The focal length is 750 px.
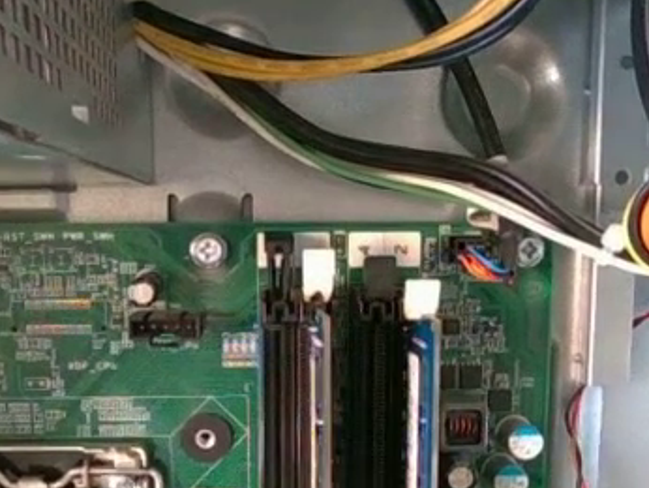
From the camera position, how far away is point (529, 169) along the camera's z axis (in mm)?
185

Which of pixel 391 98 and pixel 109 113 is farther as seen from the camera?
pixel 391 98

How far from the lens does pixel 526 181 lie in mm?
167

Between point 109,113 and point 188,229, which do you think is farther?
point 188,229

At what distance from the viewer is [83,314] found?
0.166 meters

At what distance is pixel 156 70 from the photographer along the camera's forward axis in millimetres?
176

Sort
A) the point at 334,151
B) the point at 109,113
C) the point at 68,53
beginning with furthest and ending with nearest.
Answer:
the point at 334,151
the point at 109,113
the point at 68,53

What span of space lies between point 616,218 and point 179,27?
0.108 meters

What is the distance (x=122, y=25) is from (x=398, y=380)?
0.087 metres

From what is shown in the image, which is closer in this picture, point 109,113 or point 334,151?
point 109,113

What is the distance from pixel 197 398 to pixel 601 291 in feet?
0.325

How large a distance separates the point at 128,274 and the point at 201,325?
0.066ft

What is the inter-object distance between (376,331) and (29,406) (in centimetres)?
8.2

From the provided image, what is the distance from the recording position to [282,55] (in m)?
0.144

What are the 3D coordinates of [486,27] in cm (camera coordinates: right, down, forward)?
(2.6, -3.5, 12.8)

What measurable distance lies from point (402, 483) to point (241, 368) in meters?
0.045

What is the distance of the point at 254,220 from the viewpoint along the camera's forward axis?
177 millimetres

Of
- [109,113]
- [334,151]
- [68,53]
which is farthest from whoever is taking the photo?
[334,151]

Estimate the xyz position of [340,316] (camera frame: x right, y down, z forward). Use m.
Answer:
(0.003, 0.016, 0.160)

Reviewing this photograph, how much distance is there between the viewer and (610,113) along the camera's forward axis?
18.2 centimetres

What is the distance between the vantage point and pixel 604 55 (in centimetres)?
18.2

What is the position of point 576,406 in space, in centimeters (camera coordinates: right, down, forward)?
(6.2, 4.0, 18.4)

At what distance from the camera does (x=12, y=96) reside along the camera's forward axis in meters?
0.076
